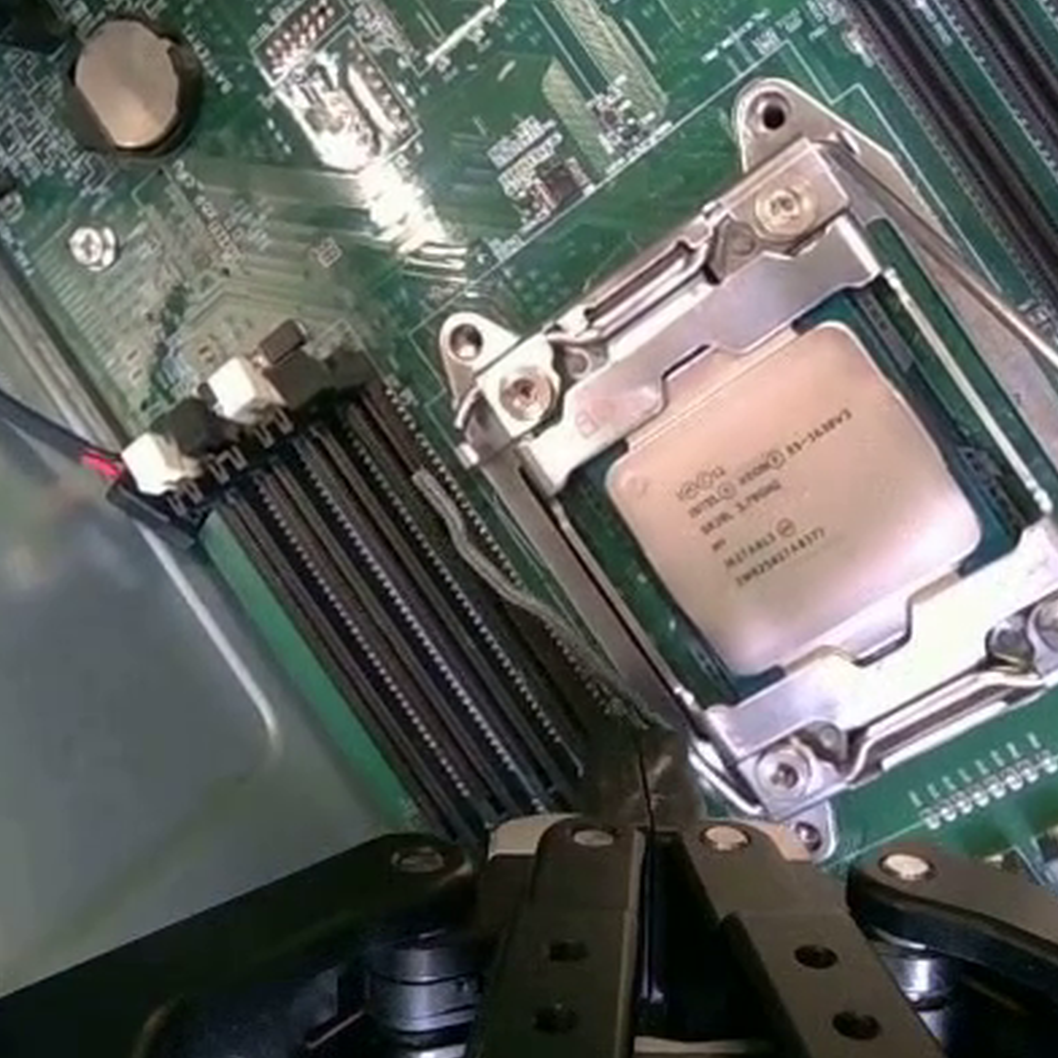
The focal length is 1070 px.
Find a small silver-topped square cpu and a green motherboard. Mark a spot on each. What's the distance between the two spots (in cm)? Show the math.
Small silver-topped square cpu: pixel (794, 495), depth: about 15.2 cm
Green motherboard: pixel (503, 71), depth: about 16.0 cm
Offset in the image plane: about 7.6 cm
Depth offset = 16.0 - 15.2 = 0.8 cm
Straight-line distance = sqrt(offset in the image plane^2 + depth offset^2) = sqrt(7.6^2 + 0.8^2) = 7.6 cm
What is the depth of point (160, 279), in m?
0.182
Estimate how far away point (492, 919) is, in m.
0.106
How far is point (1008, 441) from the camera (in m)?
0.143
